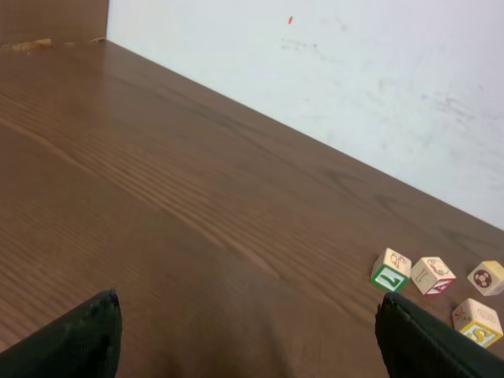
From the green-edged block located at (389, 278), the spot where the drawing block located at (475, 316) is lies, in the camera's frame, 73 mm to the right, 30 mm down and 29 mm back.
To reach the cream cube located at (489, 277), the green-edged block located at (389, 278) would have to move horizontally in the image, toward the right.
